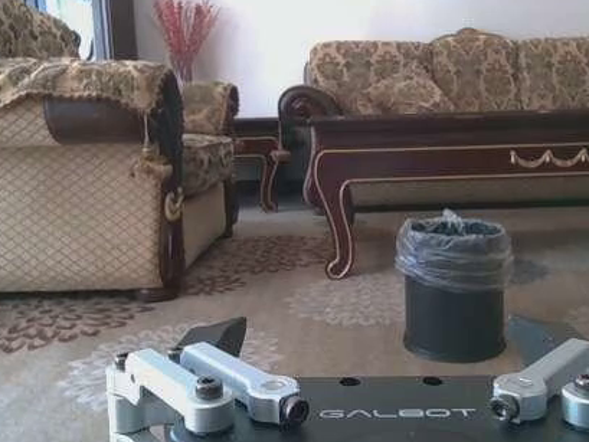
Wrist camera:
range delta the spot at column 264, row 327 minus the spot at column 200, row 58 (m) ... -2.37
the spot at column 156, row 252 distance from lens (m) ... 1.61
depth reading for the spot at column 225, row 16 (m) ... 3.73
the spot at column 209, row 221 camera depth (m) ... 2.15
